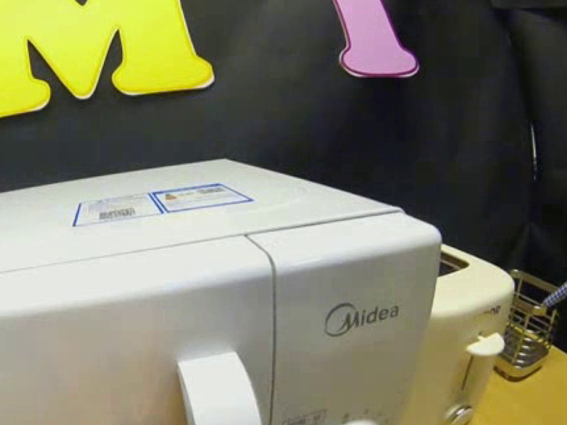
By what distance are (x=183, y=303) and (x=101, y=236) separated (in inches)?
2.19

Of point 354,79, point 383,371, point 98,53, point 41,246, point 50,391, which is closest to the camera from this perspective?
point 50,391

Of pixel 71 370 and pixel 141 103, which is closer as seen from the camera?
pixel 71 370

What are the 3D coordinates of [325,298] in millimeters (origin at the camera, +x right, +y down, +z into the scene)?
(15, 31, 135)

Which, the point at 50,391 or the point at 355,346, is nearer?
the point at 50,391

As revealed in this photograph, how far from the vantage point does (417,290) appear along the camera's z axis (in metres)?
0.15

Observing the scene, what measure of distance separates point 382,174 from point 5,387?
0.70m

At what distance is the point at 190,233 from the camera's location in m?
0.15

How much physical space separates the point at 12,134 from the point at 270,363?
53.9 centimetres

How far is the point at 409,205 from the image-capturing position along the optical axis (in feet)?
2.50

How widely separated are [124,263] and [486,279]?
0.27m

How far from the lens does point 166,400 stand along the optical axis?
119 mm

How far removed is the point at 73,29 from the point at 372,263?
0.59m

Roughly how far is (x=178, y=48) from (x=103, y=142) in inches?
8.13

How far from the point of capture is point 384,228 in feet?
0.52

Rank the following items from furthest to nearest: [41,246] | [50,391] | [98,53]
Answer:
[98,53]
[41,246]
[50,391]

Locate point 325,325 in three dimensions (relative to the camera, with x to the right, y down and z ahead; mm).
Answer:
(16, 42, 139)

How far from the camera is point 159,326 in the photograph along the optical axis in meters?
0.11

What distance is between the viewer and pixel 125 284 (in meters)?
0.11

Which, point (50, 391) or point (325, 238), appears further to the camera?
point (325, 238)

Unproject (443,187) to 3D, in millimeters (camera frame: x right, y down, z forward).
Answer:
(318, -61, 783)

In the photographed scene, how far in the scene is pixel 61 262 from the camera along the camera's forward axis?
117 mm

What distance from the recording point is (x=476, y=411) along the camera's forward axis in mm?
340
